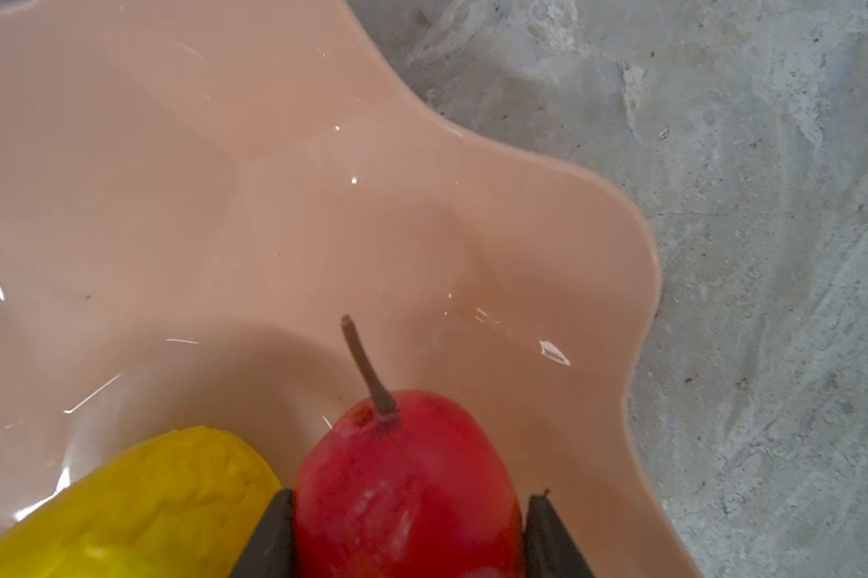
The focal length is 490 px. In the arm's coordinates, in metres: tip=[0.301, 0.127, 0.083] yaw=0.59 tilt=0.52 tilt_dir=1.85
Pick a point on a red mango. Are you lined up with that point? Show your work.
Red mango: pixel (403, 458)
Spot straight below the gripper: (436, 511)
Error right in the picture: about -0.008 m
Error up in the picture: about 0.017 m
Picture right, in the arm's axes = (cos(yaw), sin(yaw)) = (cos(0.59), sin(0.59)) = (0.831, 0.556)
Picture up, in the arm's axes = (-sin(yaw), cos(yaw)) = (-0.556, 0.831)
Move = error right * picture right + error up * picture up = -0.008 * (0.831, 0.556) + 0.017 * (-0.556, 0.831) = (-0.016, 0.010) m
Target = tip + move = (0.301, 0.127) + (-0.016, 0.010) = (0.285, 0.137) m
Distance to move = sqrt((-0.016)^2 + 0.010^2) = 0.019 m
Lined up (within 0.02 m)? 0.019 < 0.02, so yes
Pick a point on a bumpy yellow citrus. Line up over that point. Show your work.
Bumpy yellow citrus: pixel (121, 540)
Spot straight below the gripper: (436, 511)
Error right in the picture: about -0.058 m
Error up in the picture: about -0.003 m
Picture right, in the arm's axes = (cos(yaw), sin(yaw)) = (cos(0.59), sin(0.59)) = (0.831, 0.556)
Picture up, in the arm's axes = (-sin(yaw), cos(yaw)) = (-0.556, 0.831)
Move = error right * picture right + error up * picture up = -0.058 * (0.831, 0.556) + (-0.003) * (-0.556, 0.831) = (-0.047, -0.035) m
Target = tip + move = (0.301, 0.127) + (-0.047, -0.035) = (0.254, 0.092) m
Distance to move = sqrt((-0.047)^2 + (-0.035)^2) = 0.059 m
Lined up already (within 0.02 m)? 0.059 >= 0.02, so no
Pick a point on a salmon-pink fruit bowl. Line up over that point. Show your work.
Salmon-pink fruit bowl: pixel (138, 115)
Spot straight below the gripper: (436, 511)
Error right in the picture: about -0.065 m
Error up in the picture: about 0.076 m
Picture right, in the arm's axes = (cos(yaw), sin(yaw)) = (cos(0.59), sin(0.59)) = (0.831, 0.556)
Picture up, in the arm's axes = (-sin(yaw), cos(yaw)) = (-0.556, 0.831)
Move = error right * picture right + error up * picture up = -0.065 * (0.831, 0.556) + 0.076 * (-0.556, 0.831) = (-0.096, 0.027) m
Target = tip + move = (0.301, 0.127) + (-0.096, 0.027) = (0.205, 0.154) m
Distance to move = sqrt((-0.096)^2 + 0.027^2) = 0.100 m
Lined up already (within 0.02 m)? 0.100 >= 0.02, so no
